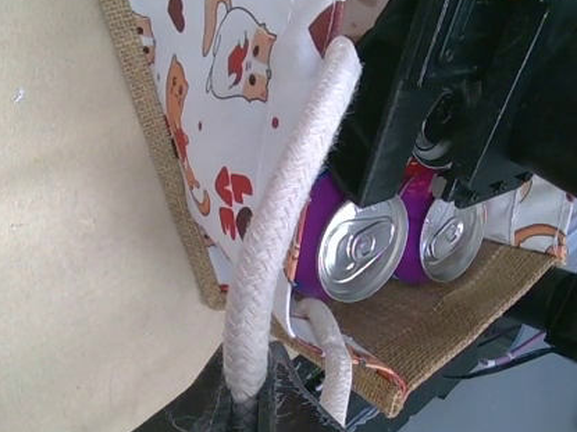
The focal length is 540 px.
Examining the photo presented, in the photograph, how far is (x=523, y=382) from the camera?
64.3cm

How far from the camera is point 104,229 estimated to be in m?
0.285

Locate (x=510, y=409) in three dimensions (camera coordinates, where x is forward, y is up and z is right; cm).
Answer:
(64.2, -23.6, 27.2)

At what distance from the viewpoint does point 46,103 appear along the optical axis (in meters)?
0.254

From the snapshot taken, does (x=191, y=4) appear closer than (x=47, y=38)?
Yes

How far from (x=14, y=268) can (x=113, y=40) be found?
0.121m

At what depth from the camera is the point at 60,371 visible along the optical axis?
286 millimetres

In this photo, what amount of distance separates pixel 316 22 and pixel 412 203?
13.8cm

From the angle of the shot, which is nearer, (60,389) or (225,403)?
(225,403)

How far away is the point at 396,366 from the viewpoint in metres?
0.235

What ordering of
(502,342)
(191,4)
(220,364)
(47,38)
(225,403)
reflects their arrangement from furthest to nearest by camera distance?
1. (502,342)
2. (47,38)
3. (191,4)
4. (220,364)
5. (225,403)

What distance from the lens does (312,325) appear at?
0.656ft

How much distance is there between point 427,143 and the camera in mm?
213

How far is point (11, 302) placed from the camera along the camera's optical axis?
0.862 feet

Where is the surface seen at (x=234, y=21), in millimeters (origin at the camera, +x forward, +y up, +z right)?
(173, 60, -17)

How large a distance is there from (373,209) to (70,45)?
0.520 feet

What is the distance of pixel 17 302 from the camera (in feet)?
0.867

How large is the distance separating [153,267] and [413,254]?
0.145 meters

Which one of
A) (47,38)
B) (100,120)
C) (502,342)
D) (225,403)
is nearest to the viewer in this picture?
(225,403)

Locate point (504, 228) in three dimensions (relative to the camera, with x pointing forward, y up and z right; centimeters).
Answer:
(28.4, -0.7, 11.3)

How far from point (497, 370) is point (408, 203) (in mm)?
396

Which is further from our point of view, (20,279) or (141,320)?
(141,320)

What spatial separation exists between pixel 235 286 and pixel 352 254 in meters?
0.143
